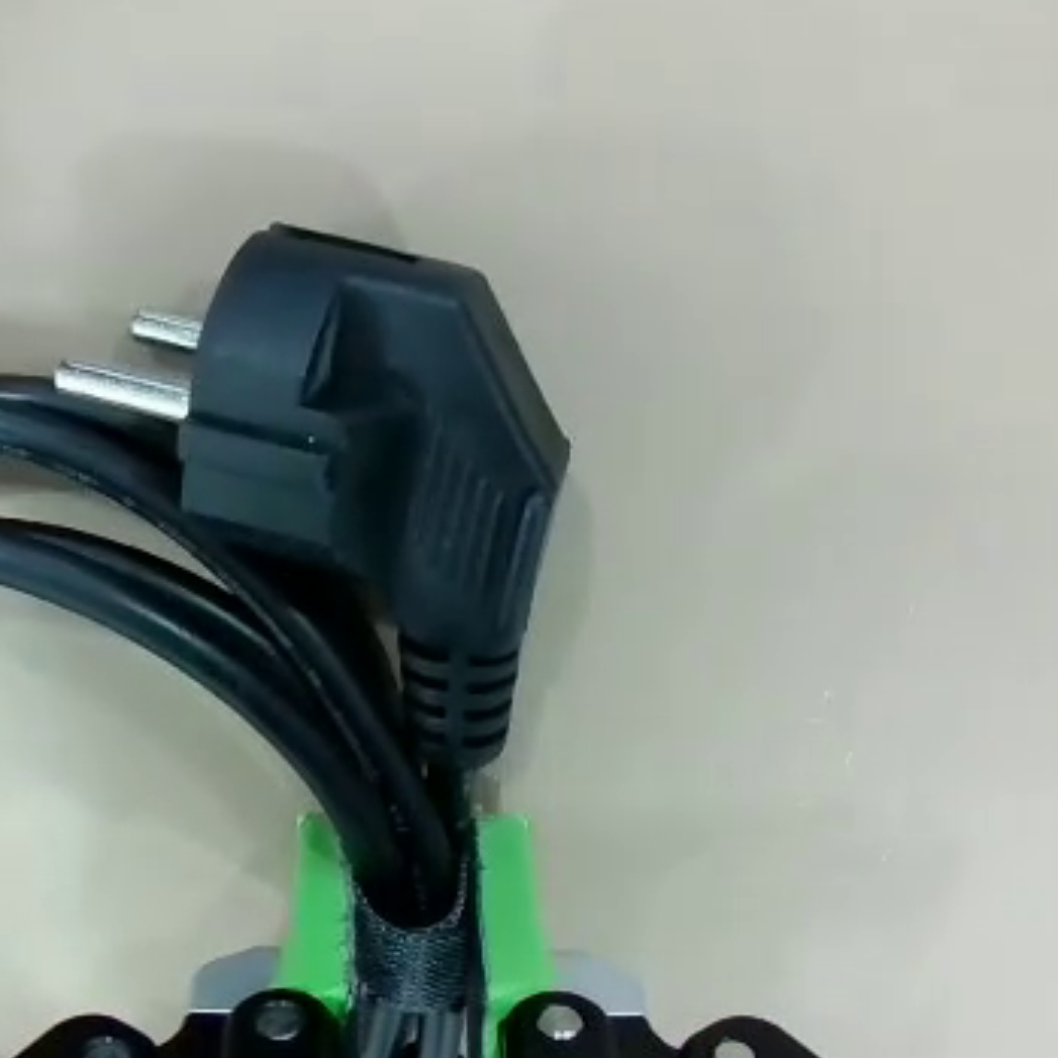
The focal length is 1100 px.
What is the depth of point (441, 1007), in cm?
13.2
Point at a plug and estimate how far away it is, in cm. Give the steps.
Location: (347, 428)
Edges: (286, 552), (511, 327)
Apparent span = sqrt((511 - 286)**2 + (552 - 327)**2) = 318 px
True span ~ 3.5 cm
Distance from the camera = focal length * true span / apparent span = 1100 * 3.5 / 318 = 12.1 cm
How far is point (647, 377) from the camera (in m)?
0.133
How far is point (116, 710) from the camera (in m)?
0.149
